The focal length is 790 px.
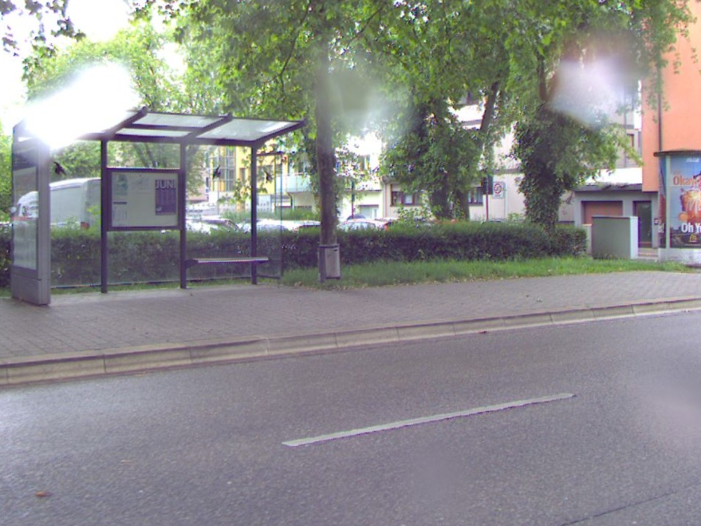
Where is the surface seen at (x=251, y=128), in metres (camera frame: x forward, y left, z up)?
(14.09, 1.80, 2.34)

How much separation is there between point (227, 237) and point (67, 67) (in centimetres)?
2673

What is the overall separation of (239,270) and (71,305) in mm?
6614

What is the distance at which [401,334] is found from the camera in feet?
33.4

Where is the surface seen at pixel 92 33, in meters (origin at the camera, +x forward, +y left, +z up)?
(40.86, 14.14, 12.11)

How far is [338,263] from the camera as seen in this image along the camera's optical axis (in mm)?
15702

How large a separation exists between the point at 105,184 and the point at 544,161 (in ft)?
45.7

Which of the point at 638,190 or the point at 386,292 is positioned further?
the point at 638,190

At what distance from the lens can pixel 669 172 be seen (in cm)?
2406

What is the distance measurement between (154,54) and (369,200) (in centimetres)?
1707

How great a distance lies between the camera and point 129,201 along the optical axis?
12955 millimetres

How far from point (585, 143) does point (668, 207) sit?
407cm

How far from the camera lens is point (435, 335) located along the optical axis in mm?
10520

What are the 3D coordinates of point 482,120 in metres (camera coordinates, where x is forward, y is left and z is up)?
(29.74, -4.76, 5.05)

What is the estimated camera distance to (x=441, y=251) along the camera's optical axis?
20272 millimetres

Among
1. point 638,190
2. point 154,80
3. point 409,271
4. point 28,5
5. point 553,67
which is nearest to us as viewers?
point 28,5

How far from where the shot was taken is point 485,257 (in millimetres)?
18041

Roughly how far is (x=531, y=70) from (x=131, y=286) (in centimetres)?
1328

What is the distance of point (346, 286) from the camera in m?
13.3

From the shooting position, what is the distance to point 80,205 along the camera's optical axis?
52.6ft

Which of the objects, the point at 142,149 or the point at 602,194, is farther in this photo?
the point at 142,149

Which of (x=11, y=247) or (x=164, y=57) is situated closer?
(x=11, y=247)

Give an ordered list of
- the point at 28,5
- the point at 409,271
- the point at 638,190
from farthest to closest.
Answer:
1. the point at 638,190
2. the point at 409,271
3. the point at 28,5
